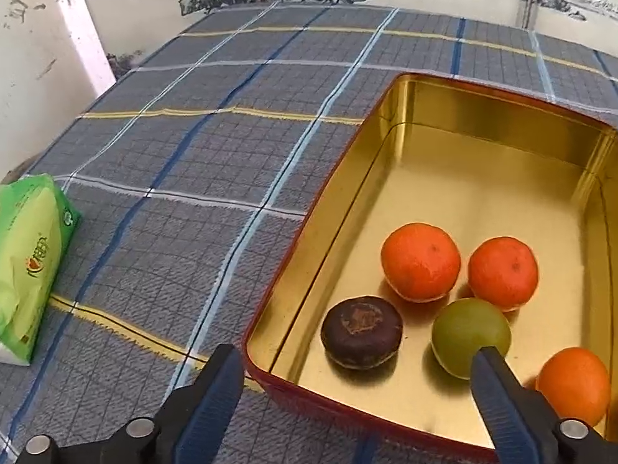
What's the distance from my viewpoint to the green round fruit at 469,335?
About 15.8 cm from the camera.
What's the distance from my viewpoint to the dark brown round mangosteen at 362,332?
About 16.9 cm from the camera.
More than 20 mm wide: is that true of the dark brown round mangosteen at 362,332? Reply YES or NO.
YES
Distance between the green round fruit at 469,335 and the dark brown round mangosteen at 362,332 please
roughly 4.8 cm
